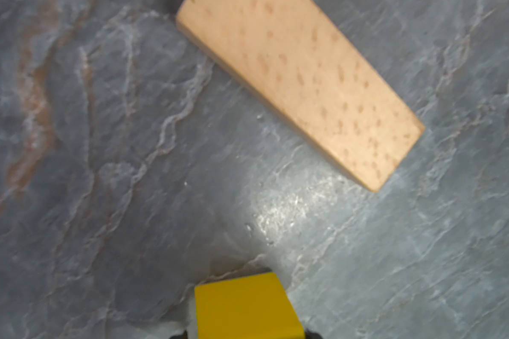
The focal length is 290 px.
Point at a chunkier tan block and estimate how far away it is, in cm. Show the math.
Position in the image: (248, 15)
Edge pixels: (267, 102), (333, 25)
Apparent size = √((333 - 267)² + (102 - 25)²) = 101 px
Physical size ≈ 2.5 cm
Distance from the camera = focal length · physical size / apparent size = 290 · 2.5 / 101 = 7.2 cm
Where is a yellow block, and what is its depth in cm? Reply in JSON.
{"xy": [251, 332], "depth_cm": 8.2}
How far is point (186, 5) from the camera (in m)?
0.07
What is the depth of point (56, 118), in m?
0.08
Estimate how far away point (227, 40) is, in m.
0.07
